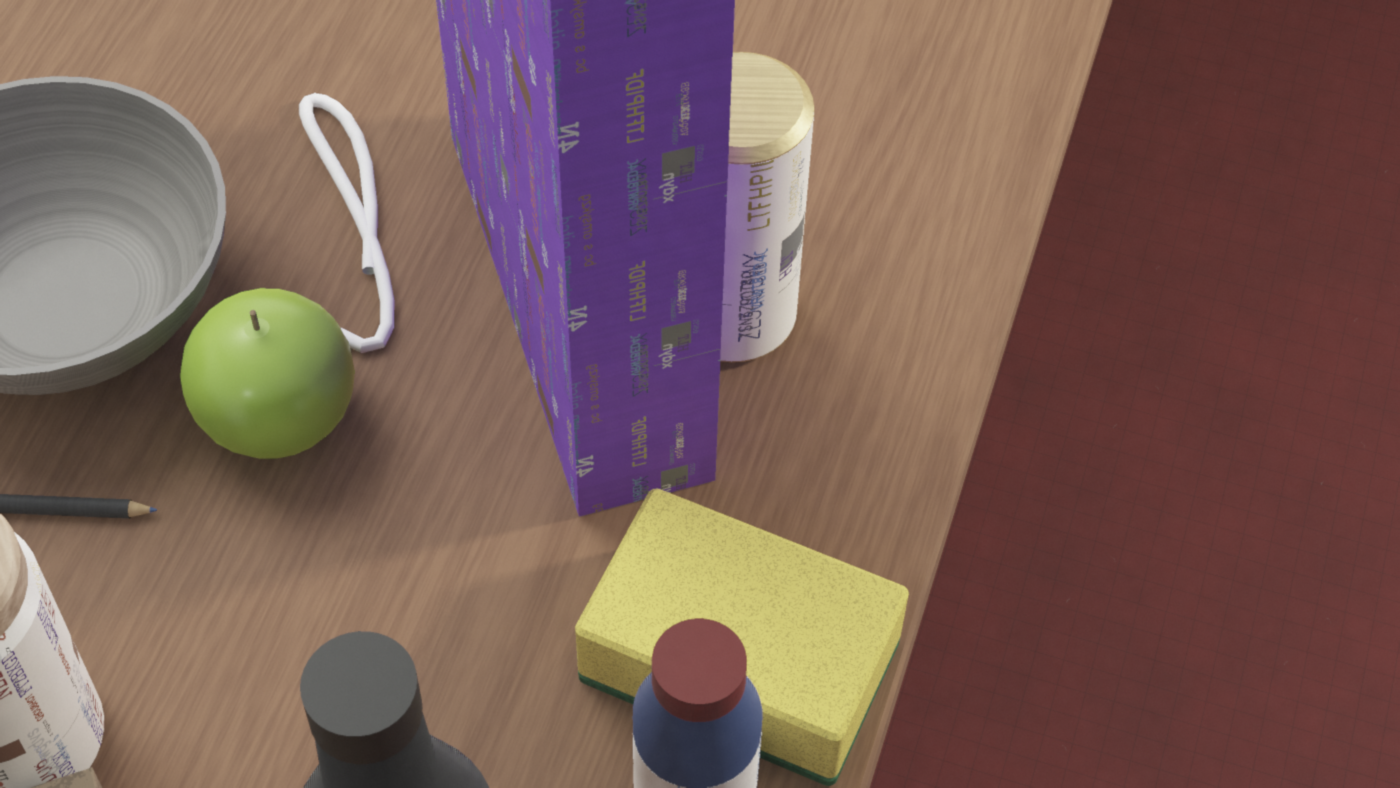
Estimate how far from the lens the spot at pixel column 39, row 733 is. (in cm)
From where the picture was taken, the spot at pixel column 39, row 733 is about 77.0 centimeters away.
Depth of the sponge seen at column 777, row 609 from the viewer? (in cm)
Seen from the camera, the sponge seen at column 777, row 609 lies at a depth of 81.4 centimeters.
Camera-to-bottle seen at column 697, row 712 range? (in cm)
The distance from the camera to the bottle seen at column 697, row 712 is 70.8 centimeters.
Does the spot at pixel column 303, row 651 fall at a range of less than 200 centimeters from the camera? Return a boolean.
true
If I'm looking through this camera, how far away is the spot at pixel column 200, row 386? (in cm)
The spot at pixel column 200, row 386 has a depth from the camera of 85.4 centimeters.
